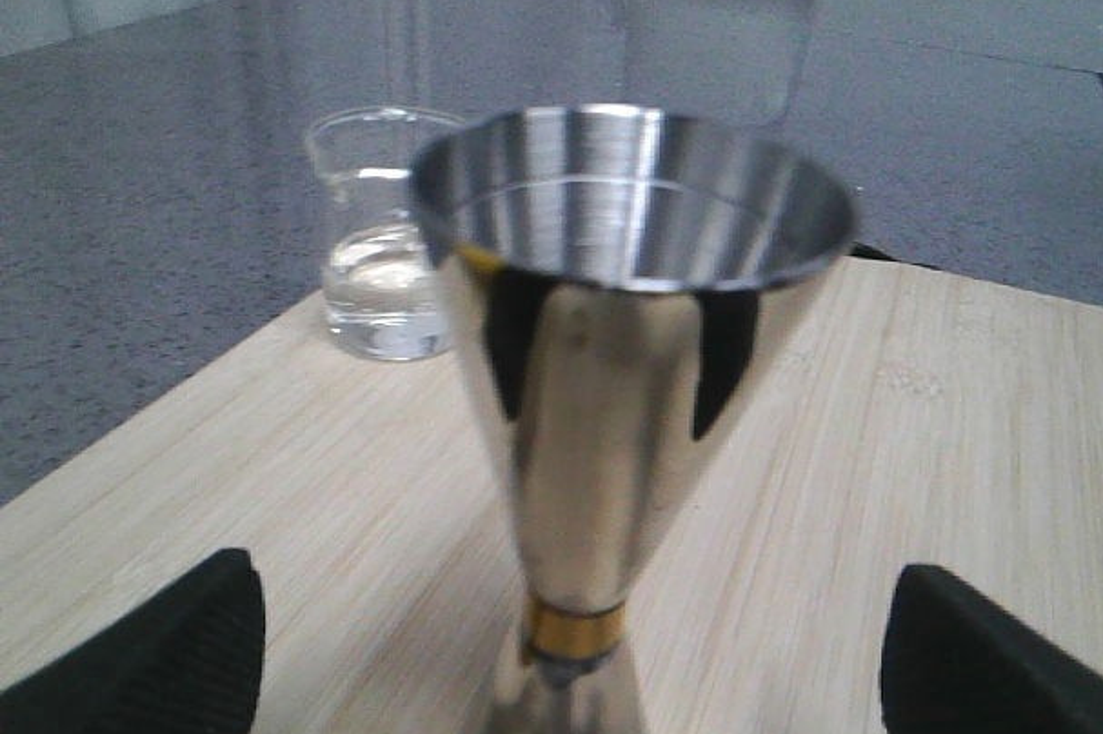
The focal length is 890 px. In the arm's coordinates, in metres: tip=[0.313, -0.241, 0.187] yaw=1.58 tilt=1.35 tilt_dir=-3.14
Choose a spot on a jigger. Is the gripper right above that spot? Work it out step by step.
Jigger: pixel (631, 257)
Going straight down, the gripper lands at: (578, 627)
Offset right in the picture ≈ 0.006 m
Offset up in the picture ≈ 0.029 m
Picture right, in the arm's axes = (cos(yaw), sin(yaw)) = (cos(1.58), sin(1.58)) = (-0.009, 1.000)
Picture up, in the arm's axes = (-sin(yaw), cos(yaw)) = (-1.000, -0.009)
Move = offset right · picture right + offset up · picture up = 0.006 · (-0.009, 1.000) + 0.029 · (-1.000, -0.009) = (-0.029, 0.006) m
Target = tip + move = (0.313, -0.241) + (-0.029, 0.006) = (0.284, -0.235) m
Length of the move = √((-0.029)² + 0.006²) = 0.030 m
Lined up (within 0.02 m)? 0.030 ≥ 0.02, so no
